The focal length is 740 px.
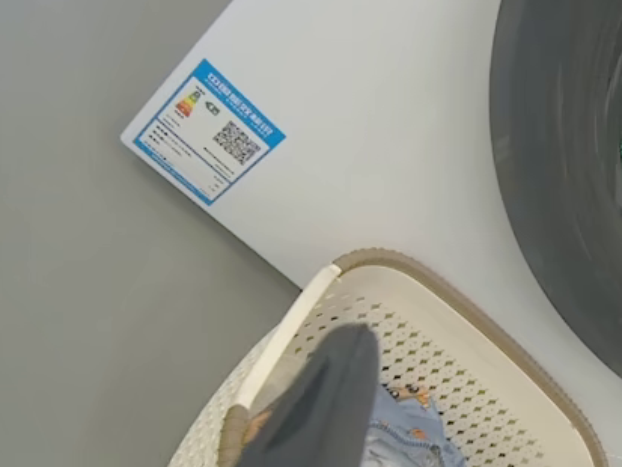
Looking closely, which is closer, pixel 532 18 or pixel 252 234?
pixel 532 18

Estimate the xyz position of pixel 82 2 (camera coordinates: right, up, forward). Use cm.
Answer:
(-16.1, 16.9, 61.1)

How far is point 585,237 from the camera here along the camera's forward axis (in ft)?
1.332

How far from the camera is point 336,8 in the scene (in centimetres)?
41.1

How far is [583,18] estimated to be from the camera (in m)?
0.332

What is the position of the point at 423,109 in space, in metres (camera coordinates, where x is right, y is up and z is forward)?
(0.062, 0.070, 0.429)

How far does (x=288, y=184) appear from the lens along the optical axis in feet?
1.684

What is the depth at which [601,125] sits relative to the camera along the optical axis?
36.1cm

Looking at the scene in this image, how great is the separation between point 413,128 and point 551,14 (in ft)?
0.409

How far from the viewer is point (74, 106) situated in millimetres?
572

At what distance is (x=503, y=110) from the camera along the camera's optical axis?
37.9cm

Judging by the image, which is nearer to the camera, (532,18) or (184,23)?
(532,18)

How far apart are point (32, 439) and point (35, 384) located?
30mm

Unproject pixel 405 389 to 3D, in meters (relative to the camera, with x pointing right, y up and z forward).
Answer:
(0.069, -0.116, 0.566)

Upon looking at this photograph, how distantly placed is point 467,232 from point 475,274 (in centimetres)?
3.7

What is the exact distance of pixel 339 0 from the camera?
1.334 feet

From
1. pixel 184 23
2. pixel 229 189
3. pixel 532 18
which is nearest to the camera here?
pixel 532 18

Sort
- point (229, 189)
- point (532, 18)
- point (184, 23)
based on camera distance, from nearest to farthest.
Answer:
1. point (532, 18)
2. point (229, 189)
3. point (184, 23)

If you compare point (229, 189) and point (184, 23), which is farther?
point (184, 23)

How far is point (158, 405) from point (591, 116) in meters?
0.319

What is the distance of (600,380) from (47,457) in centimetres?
34.6

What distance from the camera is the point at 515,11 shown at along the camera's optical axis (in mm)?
346

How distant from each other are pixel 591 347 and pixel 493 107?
0.184 m
